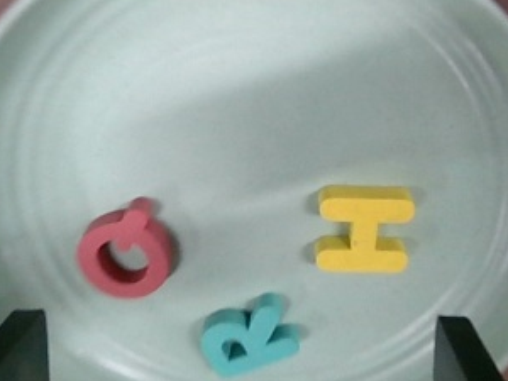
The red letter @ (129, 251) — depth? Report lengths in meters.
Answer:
0.236 meters.
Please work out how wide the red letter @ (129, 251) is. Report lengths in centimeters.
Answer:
3.3 centimeters.
